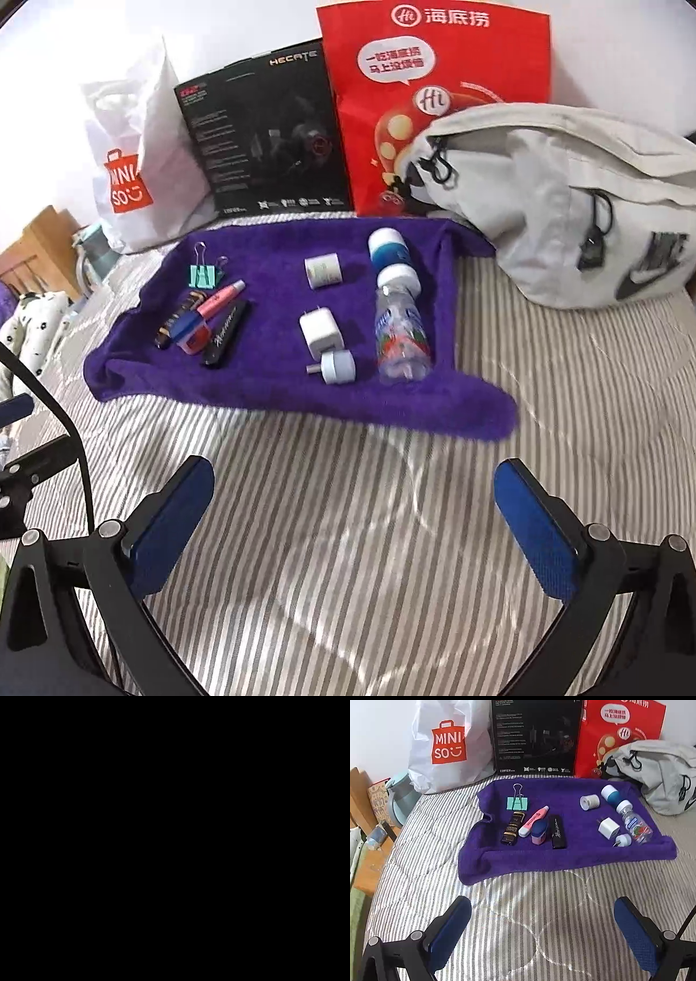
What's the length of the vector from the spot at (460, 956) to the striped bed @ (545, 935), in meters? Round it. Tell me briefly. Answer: Somewhere around 0.12 m.
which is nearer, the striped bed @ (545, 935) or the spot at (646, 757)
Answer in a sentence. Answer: It looks like the striped bed @ (545, 935) is nearer.
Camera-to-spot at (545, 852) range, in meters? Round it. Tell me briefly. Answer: Estimated at 0.25 m.
